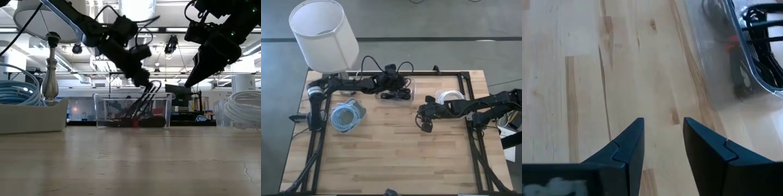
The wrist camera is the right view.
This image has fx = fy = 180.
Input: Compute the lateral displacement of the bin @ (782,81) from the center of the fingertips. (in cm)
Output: right: 16 cm
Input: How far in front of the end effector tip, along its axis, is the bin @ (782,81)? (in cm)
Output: 13 cm
